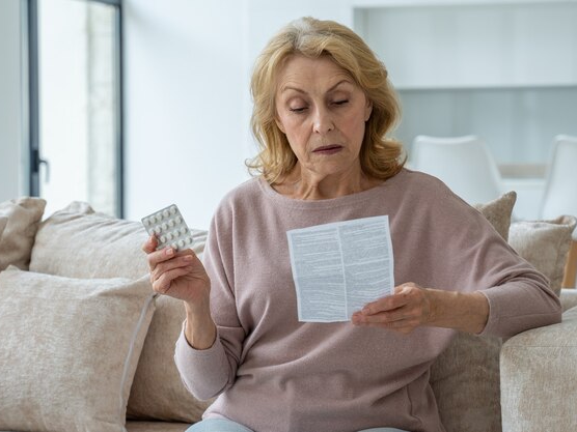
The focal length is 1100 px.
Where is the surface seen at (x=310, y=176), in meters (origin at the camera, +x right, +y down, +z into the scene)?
(0.04, -0.07, 1.95)

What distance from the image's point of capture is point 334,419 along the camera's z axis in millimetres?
1827

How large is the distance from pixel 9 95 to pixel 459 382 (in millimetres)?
3581

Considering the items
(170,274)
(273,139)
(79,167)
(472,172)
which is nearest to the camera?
(170,274)

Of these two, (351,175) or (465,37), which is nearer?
(351,175)

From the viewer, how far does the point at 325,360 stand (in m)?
1.84

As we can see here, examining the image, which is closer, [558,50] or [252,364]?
[252,364]

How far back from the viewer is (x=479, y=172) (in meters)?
5.34

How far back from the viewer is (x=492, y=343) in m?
2.07

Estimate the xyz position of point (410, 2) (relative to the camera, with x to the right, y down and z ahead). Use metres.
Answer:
(0.71, -1.24, 6.42)

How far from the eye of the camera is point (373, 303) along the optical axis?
5.46 feet

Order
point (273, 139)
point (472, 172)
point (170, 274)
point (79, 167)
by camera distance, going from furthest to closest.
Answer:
point (79, 167), point (472, 172), point (273, 139), point (170, 274)

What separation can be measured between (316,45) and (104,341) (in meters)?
0.73

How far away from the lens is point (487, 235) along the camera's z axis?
183 centimetres

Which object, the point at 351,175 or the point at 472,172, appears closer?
the point at 351,175

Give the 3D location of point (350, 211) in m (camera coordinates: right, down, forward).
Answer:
(0.11, -0.01, 1.90)

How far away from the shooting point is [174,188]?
7.12 m

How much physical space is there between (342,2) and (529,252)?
15.1 ft

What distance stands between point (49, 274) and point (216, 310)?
63cm

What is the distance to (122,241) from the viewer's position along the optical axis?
7.87ft

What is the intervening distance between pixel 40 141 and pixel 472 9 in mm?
2723

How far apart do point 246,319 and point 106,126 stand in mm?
5181

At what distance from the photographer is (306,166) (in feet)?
6.30
